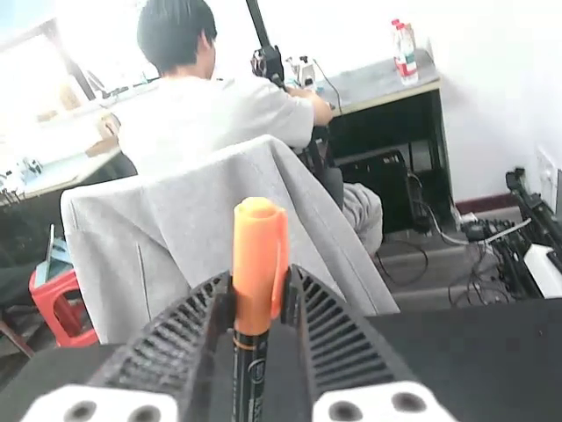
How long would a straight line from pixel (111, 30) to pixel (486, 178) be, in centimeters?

around 191.7 cm

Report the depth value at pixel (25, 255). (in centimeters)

around 222.4 cm

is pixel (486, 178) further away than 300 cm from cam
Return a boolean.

false

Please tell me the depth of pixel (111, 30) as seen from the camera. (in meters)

around 2.042 m

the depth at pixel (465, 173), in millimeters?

around 1659 mm

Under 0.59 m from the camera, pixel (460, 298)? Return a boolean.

false

